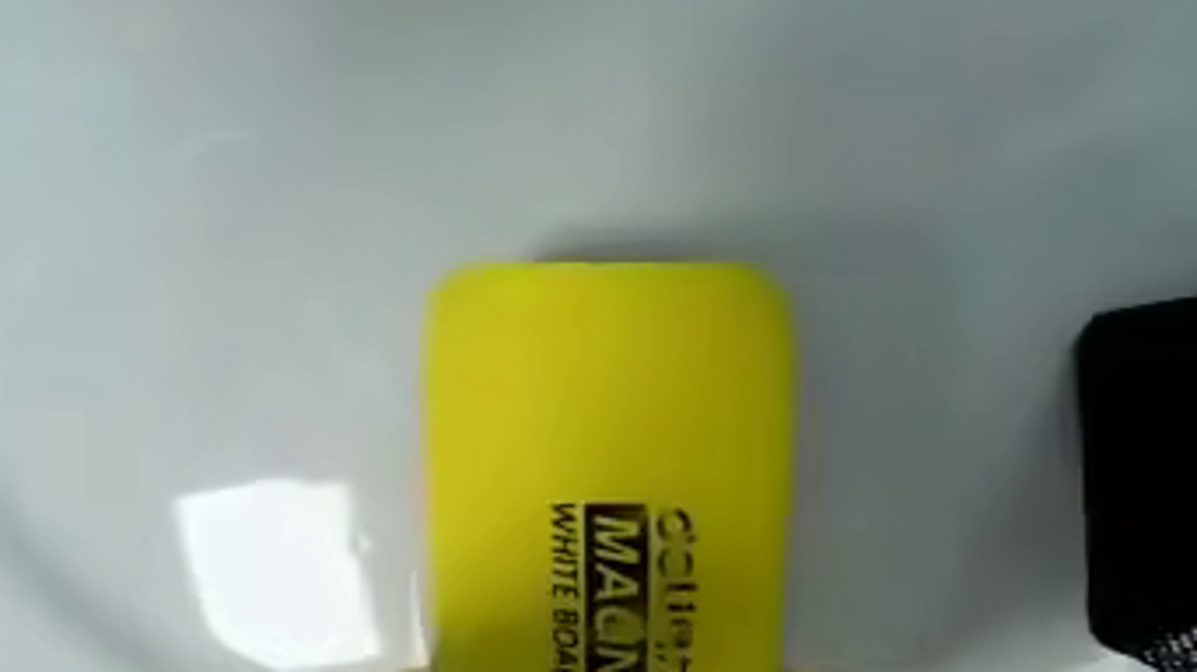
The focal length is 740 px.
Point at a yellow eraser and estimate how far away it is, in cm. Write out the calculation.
Position in the image: (607, 400)
Edges: (432, 602), (782, 602)
Size in the image = 782 - 432 = 350 px
Actual size ≈ 4.5 cm
Depth = focal length × actual size / size in the image = 740 × 4.5 / 350 = 9.5 cm
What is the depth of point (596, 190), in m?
0.124
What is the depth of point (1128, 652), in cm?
11.6
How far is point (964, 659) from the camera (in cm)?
12.5
